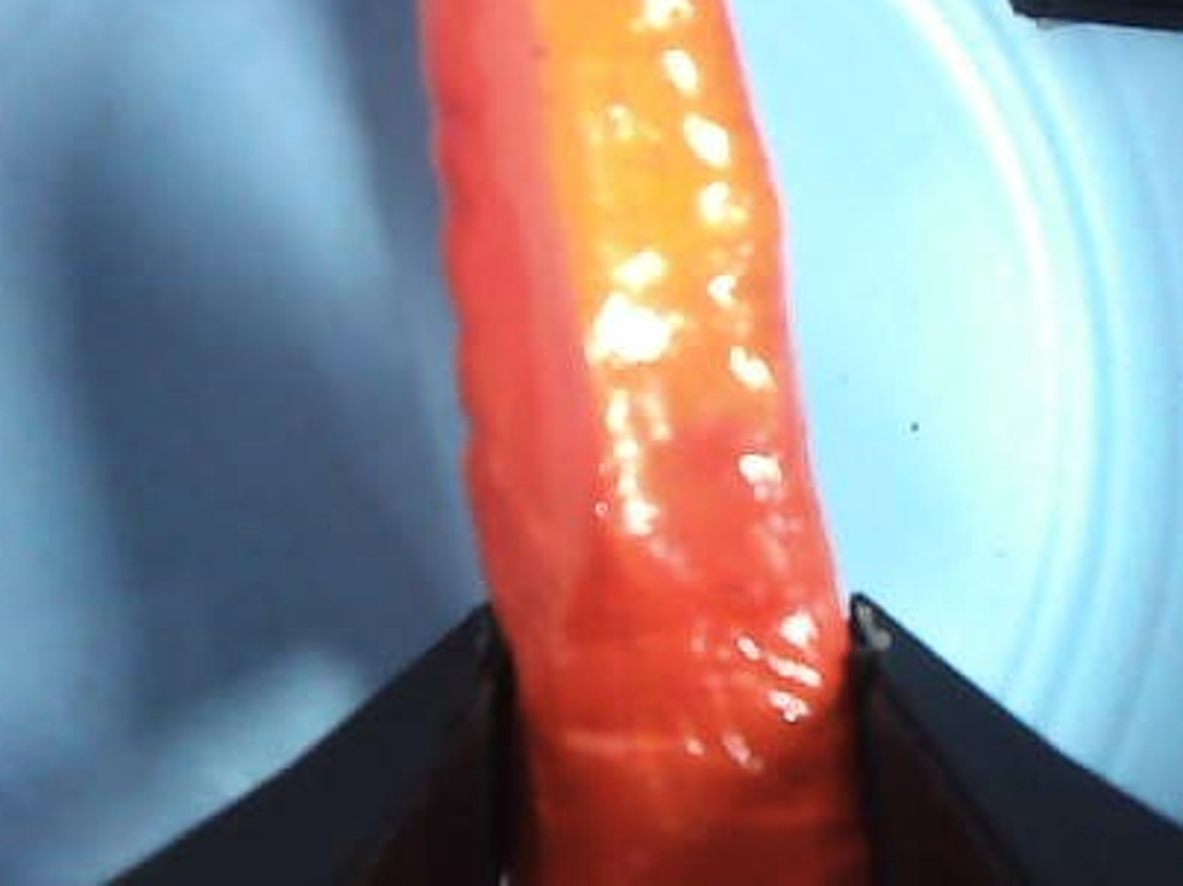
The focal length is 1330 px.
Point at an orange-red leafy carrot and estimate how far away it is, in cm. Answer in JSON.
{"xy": [617, 338], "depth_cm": 11.2}
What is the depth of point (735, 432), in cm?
11.4
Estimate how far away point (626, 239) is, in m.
0.11
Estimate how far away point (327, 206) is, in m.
0.17
